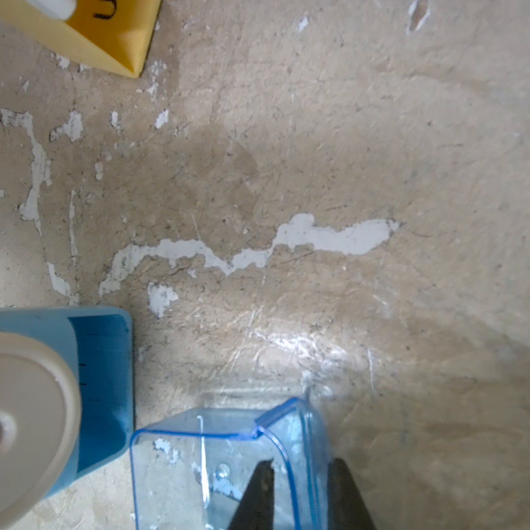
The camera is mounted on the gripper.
Report the tray @ <186, 506>'s offset above or below the gripper's aim line in the end effector's frame.
=> 0.04 m down
What's the lateral misalignment of the tray @ <186, 506> relative to the jaws?
=> 0.04 m to the left
remaining TCP advance to the tray @ <186, 506>?
=> 0.02 m
